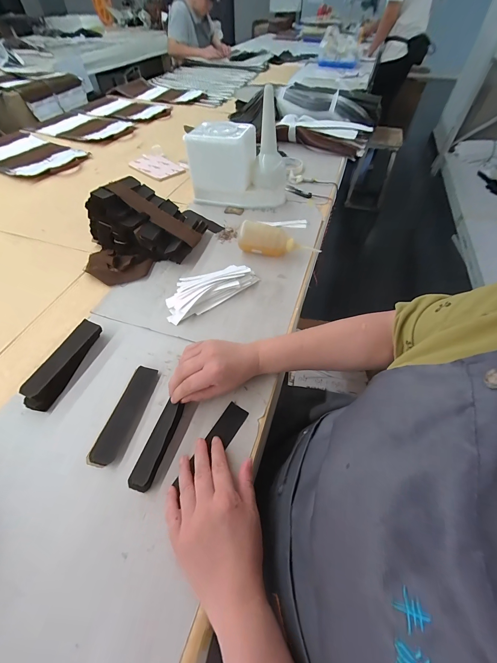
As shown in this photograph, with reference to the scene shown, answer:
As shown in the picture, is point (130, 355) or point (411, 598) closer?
point (411, 598)

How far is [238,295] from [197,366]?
8.29 inches

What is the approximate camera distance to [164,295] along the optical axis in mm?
534

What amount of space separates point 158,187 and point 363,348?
2.570 ft

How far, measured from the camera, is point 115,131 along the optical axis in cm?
105.0

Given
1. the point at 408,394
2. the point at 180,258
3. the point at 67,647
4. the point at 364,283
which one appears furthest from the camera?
the point at 364,283

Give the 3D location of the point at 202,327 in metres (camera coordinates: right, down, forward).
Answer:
(-0.082, -0.008, 0.479)

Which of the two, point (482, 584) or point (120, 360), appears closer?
point (482, 584)

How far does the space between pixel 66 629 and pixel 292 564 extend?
0.750ft

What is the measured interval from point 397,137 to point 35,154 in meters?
2.375

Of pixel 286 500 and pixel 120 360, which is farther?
pixel 120 360

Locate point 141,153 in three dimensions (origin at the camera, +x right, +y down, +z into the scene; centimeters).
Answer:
(-38.0, -63.2, 96.1)

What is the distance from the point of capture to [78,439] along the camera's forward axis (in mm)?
372

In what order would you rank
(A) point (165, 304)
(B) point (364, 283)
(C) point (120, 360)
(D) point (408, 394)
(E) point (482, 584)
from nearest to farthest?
1. (E) point (482, 584)
2. (D) point (408, 394)
3. (C) point (120, 360)
4. (A) point (165, 304)
5. (B) point (364, 283)

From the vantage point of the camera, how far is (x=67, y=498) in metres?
0.330

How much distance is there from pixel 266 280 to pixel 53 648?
1.814 ft

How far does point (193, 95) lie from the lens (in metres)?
1.339

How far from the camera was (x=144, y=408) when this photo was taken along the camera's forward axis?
40.2 centimetres

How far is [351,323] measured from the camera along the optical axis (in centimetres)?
39.4

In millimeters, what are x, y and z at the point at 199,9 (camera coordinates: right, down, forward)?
(-333, -2202, 1851)

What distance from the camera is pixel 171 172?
0.869m

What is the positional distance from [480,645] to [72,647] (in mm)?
339

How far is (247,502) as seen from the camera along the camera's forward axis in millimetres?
303
